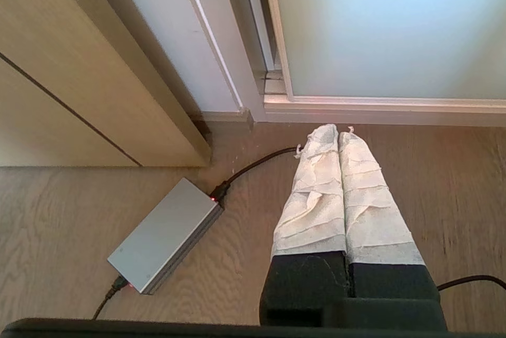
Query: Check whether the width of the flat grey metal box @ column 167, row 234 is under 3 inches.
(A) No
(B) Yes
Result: (A)
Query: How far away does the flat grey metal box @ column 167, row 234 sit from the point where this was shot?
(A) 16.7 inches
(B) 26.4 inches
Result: (B)
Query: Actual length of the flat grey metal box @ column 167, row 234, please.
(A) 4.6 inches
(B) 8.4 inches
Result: (B)
